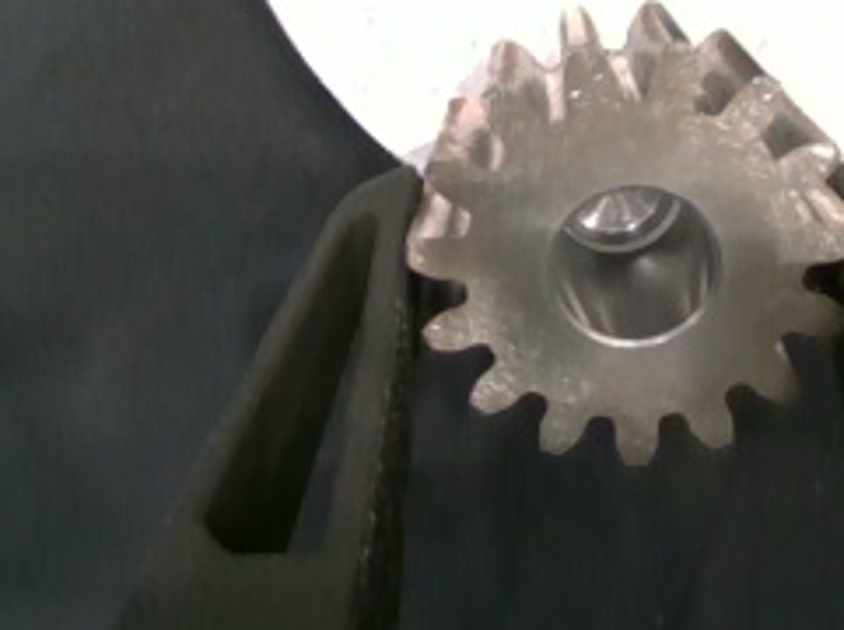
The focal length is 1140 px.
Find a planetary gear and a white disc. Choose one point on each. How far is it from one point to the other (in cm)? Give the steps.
Planetary gear: at (530, 341), depth ≈ 10.6 cm
White disc: at (390, 12), depth ≈ 14.9 cm
Difference in the image plane ≈ 4.4 cm
Depth difference = 14.9 - 10.6 = 4.3 cm
Distance = sqrt(difference in the image plane^2 + depth difference^2) = sqrt(4.4^2 + 4.3^2) = 6.2 cm
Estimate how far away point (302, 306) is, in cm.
9.9
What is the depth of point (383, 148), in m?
0.162
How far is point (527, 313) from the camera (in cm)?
10.5
